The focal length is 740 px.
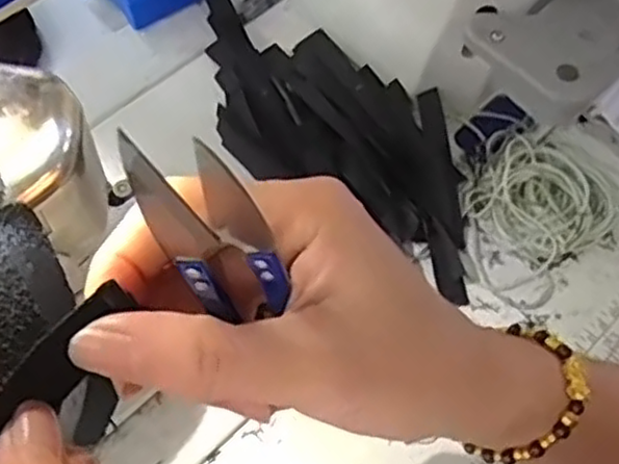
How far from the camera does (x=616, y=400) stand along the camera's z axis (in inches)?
10.91

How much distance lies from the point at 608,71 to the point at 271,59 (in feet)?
0.63

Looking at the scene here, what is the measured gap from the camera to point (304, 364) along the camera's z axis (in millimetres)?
175

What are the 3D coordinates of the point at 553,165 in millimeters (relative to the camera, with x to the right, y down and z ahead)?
(142, -38, 425)

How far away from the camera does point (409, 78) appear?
0.43 m

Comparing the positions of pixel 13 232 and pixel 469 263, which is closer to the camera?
pixel 13 232

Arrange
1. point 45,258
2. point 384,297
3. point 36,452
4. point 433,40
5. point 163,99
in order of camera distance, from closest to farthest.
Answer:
point 36,452, point 384,297, point 45,258, point 433,40, point 163,99

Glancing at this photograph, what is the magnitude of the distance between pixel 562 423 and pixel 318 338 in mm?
105

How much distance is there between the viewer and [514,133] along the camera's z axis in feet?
1.43

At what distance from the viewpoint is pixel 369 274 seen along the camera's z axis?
0.19 meters

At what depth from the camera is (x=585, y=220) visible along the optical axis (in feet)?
1.34

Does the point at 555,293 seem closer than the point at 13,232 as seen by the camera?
No

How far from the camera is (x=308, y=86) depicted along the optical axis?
423 mm

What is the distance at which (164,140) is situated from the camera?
420 mm

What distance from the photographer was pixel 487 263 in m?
0.41

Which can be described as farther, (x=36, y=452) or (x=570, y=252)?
(x=570, y=252)

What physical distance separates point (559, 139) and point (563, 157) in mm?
21

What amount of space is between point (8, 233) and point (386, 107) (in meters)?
0.27

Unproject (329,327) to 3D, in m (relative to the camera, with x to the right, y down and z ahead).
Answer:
(0.005, 0.023, 0.179)

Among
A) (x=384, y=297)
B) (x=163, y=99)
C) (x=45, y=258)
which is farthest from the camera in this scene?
(x=163, y=99)

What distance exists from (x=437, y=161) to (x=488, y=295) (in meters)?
0.08

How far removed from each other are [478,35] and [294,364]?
9.40 inches

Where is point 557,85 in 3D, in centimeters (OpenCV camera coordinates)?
(11.6, -6.8, 34.3)
